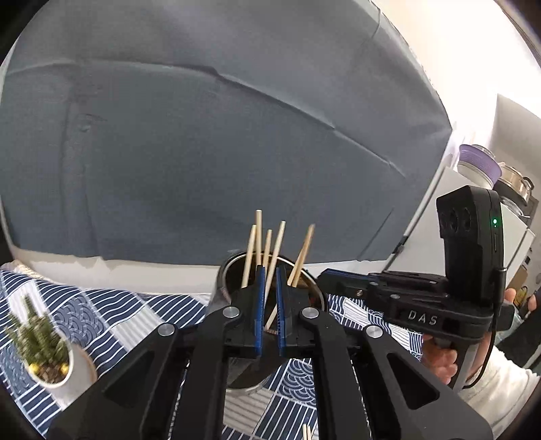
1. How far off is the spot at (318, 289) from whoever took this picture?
192 mm.
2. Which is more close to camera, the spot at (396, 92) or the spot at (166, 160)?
The spot at (166, 160).
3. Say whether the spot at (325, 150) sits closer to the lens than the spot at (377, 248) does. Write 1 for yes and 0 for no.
1
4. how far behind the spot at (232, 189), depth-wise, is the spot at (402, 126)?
77 mm.
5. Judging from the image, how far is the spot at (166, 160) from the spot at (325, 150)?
251 mm.
